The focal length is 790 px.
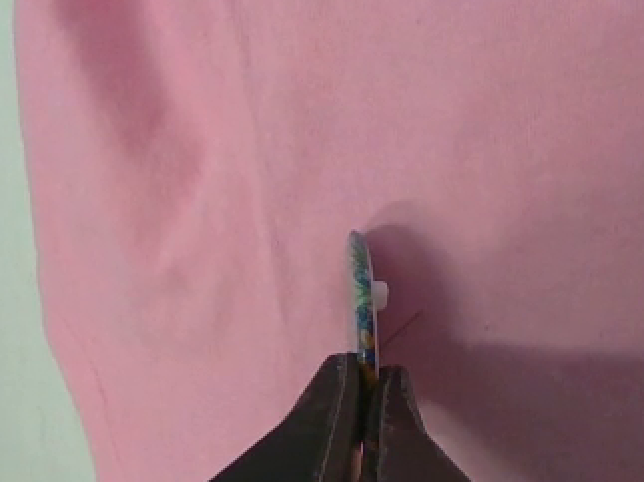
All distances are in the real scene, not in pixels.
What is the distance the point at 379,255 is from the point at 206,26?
8.1 centimetres

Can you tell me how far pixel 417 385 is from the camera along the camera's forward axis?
16.3 centimetres

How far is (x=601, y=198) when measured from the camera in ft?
0.40

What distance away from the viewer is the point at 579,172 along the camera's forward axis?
0.407 feet

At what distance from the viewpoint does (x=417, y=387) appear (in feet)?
0.54

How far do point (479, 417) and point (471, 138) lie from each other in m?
0.05

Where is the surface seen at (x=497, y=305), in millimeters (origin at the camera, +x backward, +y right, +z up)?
(-142, 32, -12)

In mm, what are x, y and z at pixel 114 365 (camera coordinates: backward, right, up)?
(-293, -76, -46)

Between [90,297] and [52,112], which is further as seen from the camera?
[90,297]

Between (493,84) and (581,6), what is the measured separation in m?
0.02

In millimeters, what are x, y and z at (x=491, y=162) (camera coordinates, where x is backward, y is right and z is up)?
(-139, 30, 14)

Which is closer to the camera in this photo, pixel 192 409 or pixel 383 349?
pixel 383 349

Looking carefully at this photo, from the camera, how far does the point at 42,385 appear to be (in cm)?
36.7

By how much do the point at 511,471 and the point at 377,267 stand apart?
0.05 metres

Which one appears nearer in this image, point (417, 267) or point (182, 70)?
point (417, 267)

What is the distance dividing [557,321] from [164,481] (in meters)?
0.19

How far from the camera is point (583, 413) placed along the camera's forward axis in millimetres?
130

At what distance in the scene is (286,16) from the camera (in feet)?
0.59

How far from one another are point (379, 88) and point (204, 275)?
0.300ft

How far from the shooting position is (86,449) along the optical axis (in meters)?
0.34

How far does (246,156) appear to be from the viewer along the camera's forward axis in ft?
0.66

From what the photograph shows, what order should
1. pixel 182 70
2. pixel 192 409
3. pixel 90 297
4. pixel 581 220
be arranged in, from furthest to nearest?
pixel 90 297, pixel 192 409, pixel 182 70, pixel 581 220

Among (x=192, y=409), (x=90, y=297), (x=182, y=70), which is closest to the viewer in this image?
(x=182, y=70)
